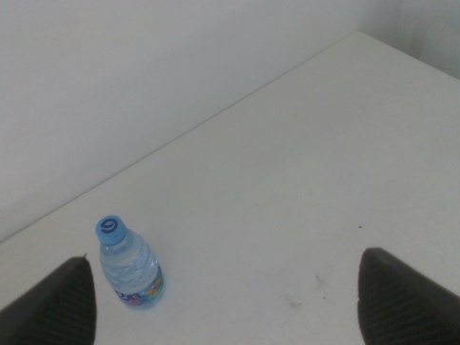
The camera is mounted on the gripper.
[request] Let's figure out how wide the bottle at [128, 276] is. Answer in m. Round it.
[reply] About 0.06 meters, judging by the image.
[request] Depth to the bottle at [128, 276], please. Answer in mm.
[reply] Looks like 520 millimeters.
